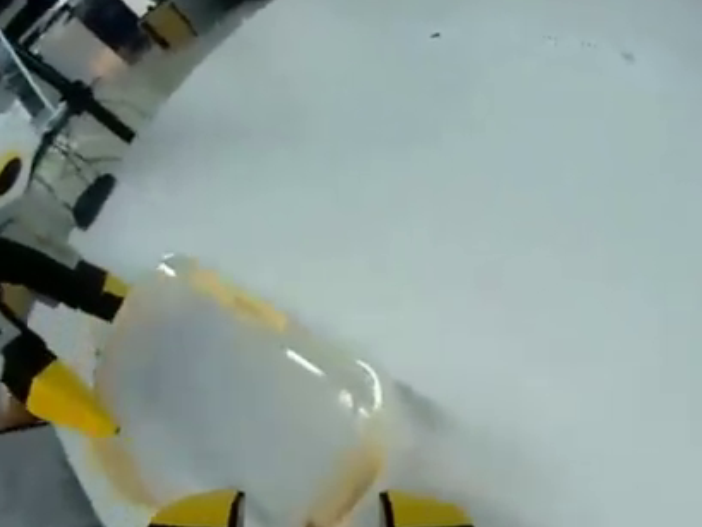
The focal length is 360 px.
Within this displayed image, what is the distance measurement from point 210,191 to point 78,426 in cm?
26.7

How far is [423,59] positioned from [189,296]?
12.79 inches

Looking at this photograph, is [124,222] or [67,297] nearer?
[67,297]

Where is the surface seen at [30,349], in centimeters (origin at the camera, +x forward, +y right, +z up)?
(12.3, -15.7, -3.5)

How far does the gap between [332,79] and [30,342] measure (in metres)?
0.370

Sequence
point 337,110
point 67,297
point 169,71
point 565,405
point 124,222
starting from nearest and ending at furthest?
point 565,405 < point 67,297 < point 337,110 < point 124,222 < point 169,71

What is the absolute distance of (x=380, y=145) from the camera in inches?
11.21

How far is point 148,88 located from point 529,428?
4.090 meters

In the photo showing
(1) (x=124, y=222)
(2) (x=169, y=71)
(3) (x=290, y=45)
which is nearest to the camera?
(1) (x=124, y=222)

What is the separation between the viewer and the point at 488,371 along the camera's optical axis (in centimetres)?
17.5

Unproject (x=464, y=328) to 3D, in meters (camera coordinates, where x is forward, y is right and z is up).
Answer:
(0.191, 0.063, -0.034)

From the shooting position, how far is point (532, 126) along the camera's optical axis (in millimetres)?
241

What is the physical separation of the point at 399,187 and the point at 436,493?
0.196m

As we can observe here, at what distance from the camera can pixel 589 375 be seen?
15.3 cm

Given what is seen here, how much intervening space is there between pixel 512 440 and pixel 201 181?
36.7 centimetres

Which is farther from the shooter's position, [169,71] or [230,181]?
[169,71]

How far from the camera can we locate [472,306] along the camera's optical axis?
19.5 cm

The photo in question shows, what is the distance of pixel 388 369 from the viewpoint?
0.639 feet

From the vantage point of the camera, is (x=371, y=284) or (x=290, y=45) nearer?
(x=371, y=284)

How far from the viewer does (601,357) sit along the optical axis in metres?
0.154

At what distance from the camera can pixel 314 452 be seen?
0.184 meters

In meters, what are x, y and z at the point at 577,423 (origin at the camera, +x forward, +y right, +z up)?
(0.144, 0.117, -0.073)

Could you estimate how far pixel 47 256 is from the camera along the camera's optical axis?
167mm
